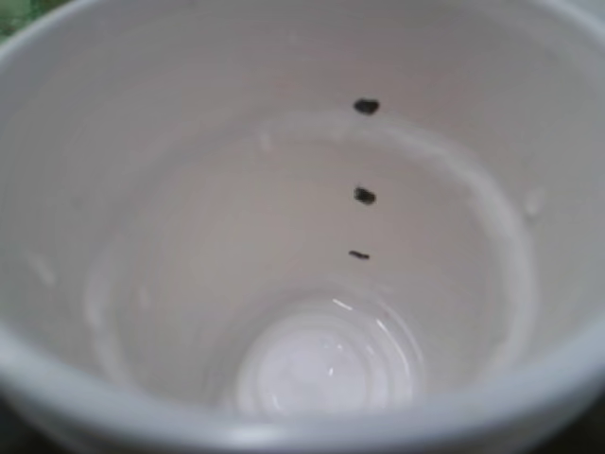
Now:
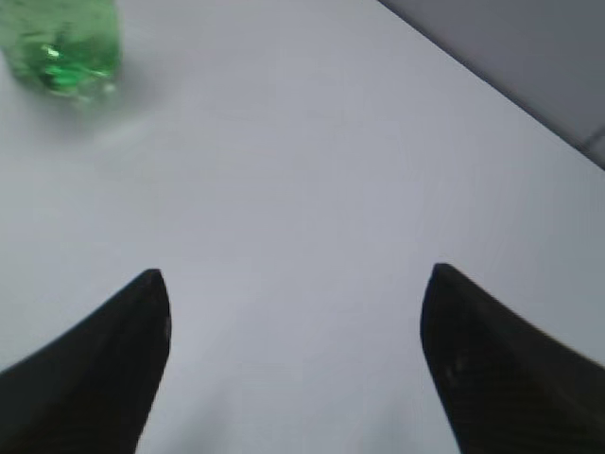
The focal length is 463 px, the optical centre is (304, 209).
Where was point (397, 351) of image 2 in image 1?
out of view
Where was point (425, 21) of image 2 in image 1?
out of view
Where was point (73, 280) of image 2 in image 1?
[224, 203]
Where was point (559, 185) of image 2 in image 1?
out of view
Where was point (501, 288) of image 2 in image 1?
out of view
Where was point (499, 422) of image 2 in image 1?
on the gripper
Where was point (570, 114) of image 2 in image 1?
out of view
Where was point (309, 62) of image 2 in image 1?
out of view
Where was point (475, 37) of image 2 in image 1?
out of view
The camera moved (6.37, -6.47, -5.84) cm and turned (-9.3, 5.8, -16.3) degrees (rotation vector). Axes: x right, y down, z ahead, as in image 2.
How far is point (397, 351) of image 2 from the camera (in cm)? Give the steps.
In image 1: out of view, so can't triangulate
Estimated depth ≈ 21.5 cm
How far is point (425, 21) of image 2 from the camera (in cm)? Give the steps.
In image 1: out of view, so can't triangulate
Estimated depth ≈ 34.2 cm
